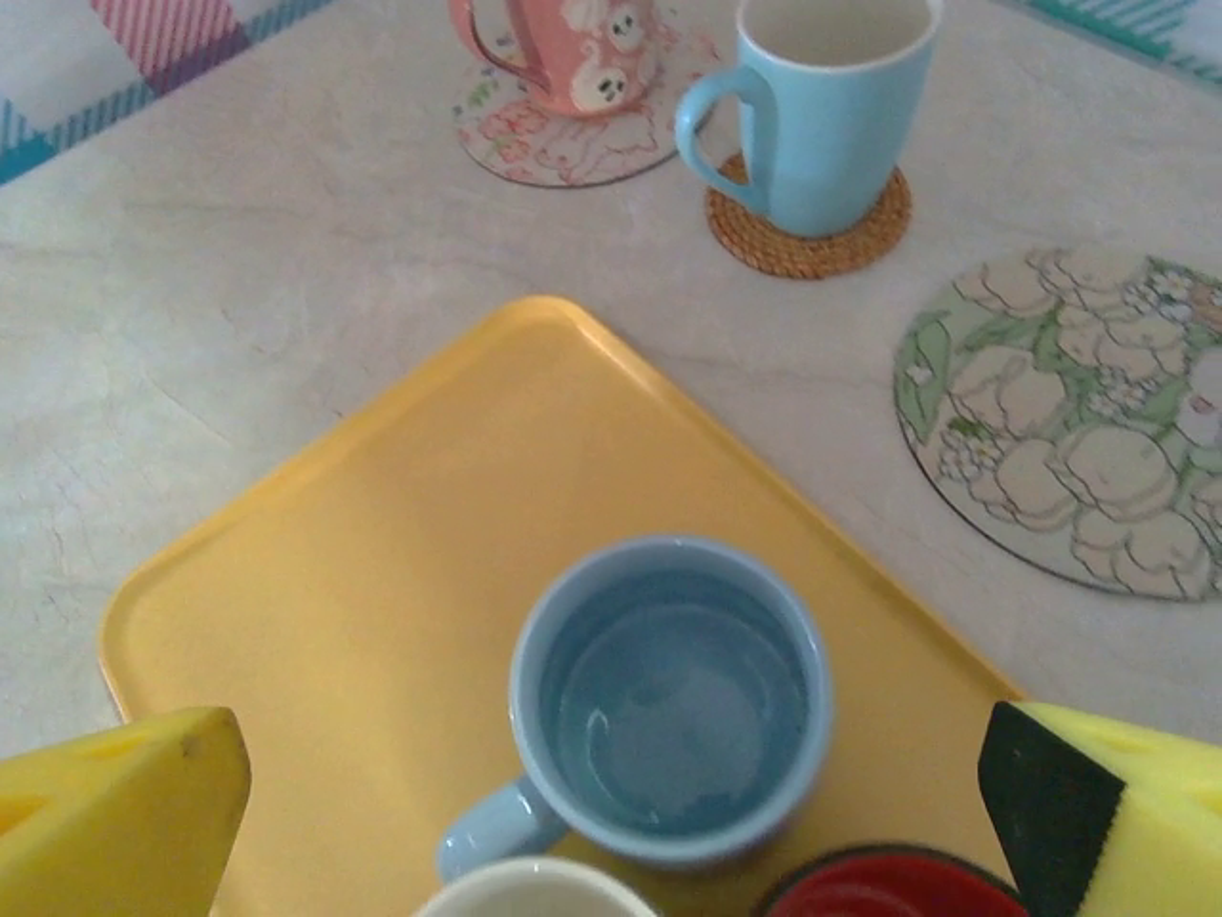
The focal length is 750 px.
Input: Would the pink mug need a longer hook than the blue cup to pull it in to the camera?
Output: yes
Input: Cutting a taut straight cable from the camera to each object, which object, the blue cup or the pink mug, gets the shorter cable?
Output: the blue cup
